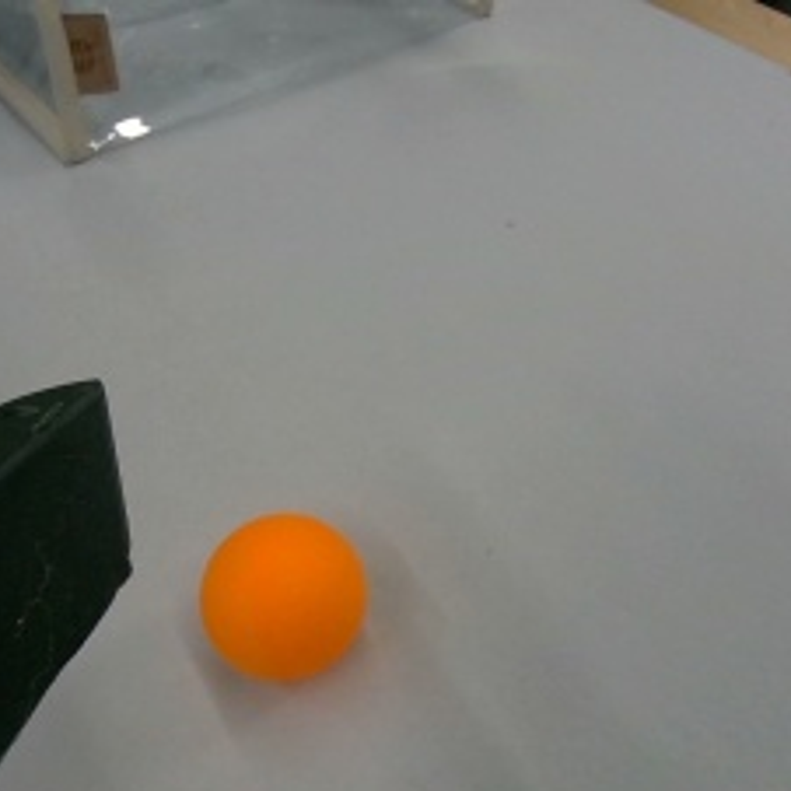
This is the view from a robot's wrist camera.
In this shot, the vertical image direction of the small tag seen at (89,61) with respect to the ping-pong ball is up.
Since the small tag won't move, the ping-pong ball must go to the left in the image to meet it.
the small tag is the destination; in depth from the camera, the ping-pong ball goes farther
